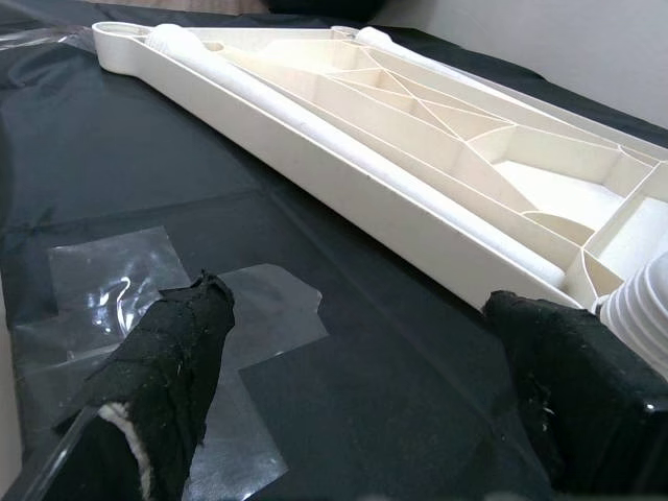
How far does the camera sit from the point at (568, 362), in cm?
7.3
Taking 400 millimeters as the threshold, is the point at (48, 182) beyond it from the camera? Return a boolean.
False
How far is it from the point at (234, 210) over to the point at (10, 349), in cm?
12.3
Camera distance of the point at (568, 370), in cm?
7.3
